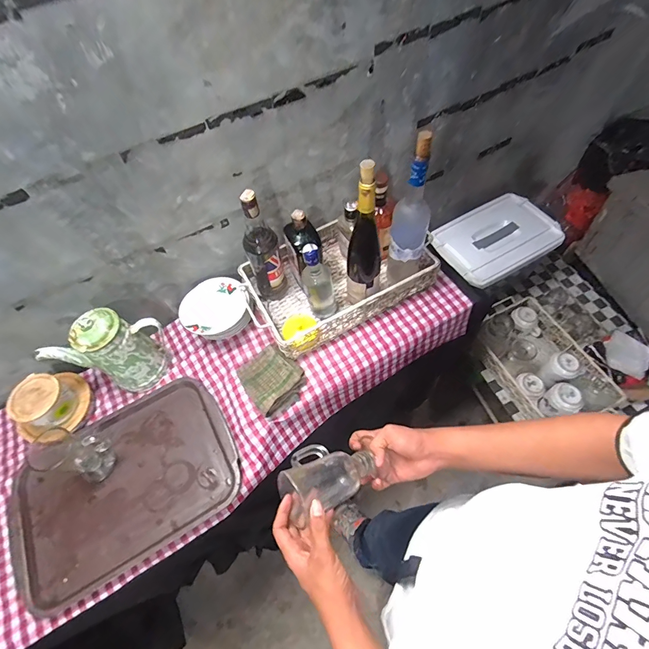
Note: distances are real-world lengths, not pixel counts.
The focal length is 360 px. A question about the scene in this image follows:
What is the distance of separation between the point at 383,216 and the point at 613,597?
2.444 ft

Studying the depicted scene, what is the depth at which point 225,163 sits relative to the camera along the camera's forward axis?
2.249 ft

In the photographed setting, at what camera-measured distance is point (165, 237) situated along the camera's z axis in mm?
741

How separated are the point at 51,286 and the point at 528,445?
863 millimetres

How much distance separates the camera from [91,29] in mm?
459

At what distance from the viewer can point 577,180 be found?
1461mm

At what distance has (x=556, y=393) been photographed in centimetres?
98.8

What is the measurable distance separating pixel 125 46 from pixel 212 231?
349 millimetres

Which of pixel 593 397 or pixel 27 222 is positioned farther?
pixel 593 397

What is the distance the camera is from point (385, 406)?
151.3 centimetres

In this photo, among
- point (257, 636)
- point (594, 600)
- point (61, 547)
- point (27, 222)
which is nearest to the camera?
point (594, 600)

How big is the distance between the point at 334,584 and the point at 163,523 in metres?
0.45

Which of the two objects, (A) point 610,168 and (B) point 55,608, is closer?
(B) point 55,608

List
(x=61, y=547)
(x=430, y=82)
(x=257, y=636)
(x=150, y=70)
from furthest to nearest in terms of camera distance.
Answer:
(x=257, y=636) → (x=430, y=82) → (x=61, y=547) → (x=150, y=70)

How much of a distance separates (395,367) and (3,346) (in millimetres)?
859

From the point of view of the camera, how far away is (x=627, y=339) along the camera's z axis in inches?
42.29

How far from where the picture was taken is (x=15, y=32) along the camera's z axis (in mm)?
428

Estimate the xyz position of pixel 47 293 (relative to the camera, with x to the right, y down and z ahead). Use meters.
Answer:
(-0.549, -0.062, 0.709)

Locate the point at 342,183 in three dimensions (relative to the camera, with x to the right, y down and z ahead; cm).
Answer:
(4.5, -34.8, 88.3)

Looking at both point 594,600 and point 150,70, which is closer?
point 594,600

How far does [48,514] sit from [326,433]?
96.9 centimetres

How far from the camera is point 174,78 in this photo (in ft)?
1.78

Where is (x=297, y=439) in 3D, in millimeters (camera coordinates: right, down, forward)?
(-61, 258, 804)
